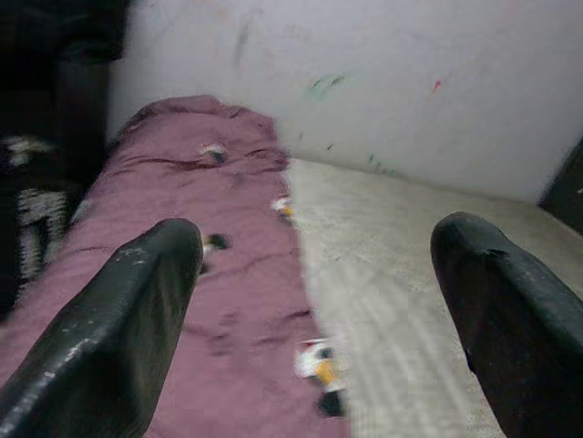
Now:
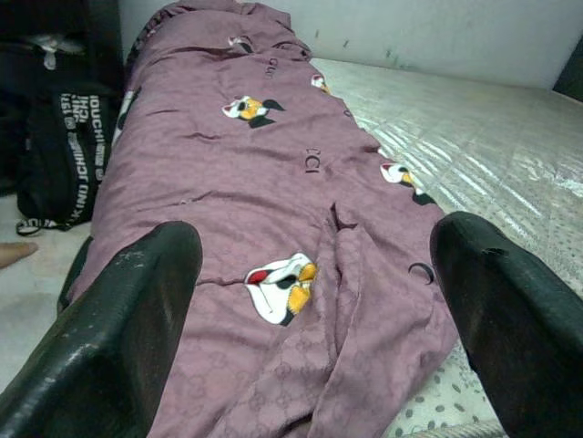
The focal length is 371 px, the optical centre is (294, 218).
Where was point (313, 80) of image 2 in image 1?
[275, 202]
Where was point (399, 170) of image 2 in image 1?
[317, 354]
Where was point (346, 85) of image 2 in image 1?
[316, 199]
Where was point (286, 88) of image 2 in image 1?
[241, 214]
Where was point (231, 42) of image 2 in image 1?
[202, 151]
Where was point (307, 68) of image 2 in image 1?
[273, 185]
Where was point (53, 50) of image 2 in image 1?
[22, 149]
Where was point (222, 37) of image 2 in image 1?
[194, 145]
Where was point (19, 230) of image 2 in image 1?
out of view
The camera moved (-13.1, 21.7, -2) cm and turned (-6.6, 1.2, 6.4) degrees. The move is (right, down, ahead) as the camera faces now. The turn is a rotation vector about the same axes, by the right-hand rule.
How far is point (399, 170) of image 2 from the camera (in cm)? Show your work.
Match in image 1: (317, 354)
Lens distortion: small
With the camera's turn undone = (317, 354) rotated by (6.6, -1.2, -6.4) degrees = (321, 304)
Parallax in y = 304 - 170 = 134 px
Pixels from centre = 304 - 218 = 86 px
Depth = (focal length * move down - pixels from centre * move ahead) / parallax = (371 * 21.7 - 86 * (-2)) / 134 = (8050.7 - (-172)) / 134 = 8222.7 / 134 = 61.4 cm
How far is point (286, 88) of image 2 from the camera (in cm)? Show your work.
Match in image 1: (241, 214)
Lens distortion: small
With the camera's turn undone = (241, 214) rotated by (6.6, -1.2, -6.4) degrees = (230, 177)
Parallax in y = 177 - 88 = 89 px
Pixels from centre = 177 - 218 = -41 px
Depth = (focal length * move down - pixels from centre * move ahead) / parallax = (371 * 21.7 - (-41) * (-2)) / 89 = (8050.7 - 82) / 89 = 7968.7 / 89 = 89.5 cm
